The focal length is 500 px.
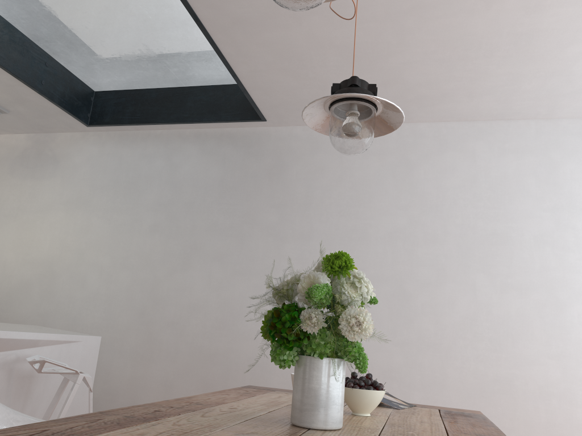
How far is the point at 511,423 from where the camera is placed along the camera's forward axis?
2931 millimetres

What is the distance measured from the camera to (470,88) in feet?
9.95

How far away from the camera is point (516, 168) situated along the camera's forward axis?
10.8 feet

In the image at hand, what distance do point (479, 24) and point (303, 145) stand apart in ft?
5.14

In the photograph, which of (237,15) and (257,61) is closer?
(237,15)

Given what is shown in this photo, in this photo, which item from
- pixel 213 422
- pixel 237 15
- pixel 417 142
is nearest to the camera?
pixel 213 422

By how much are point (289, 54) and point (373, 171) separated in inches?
42.7

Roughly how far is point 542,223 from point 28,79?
3537 millimetres

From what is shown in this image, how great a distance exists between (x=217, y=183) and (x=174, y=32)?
1105 millimetres

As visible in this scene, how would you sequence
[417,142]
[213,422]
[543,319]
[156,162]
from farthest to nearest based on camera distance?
[156,162] → [417,142] → [543,319] → [213,422]

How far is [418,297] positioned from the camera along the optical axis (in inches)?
128

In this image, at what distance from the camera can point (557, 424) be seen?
2874 mm

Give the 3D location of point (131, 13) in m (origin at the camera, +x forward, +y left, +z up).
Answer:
(3.10, 0.98, 1.25)

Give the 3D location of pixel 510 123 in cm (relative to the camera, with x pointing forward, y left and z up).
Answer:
(338, -147, 63)

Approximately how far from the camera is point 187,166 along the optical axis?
3.91m

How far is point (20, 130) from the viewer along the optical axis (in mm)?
4336

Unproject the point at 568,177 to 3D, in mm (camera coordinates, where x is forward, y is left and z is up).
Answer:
(3203, -1764, 258)

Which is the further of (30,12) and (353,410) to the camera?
(30,12)

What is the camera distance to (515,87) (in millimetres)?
2979

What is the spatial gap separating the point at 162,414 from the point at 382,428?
564 mm

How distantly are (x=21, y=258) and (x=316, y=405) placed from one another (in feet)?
11.9

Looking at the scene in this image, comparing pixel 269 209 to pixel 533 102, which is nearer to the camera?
pixel 533 102

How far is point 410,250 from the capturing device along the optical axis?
3.33m
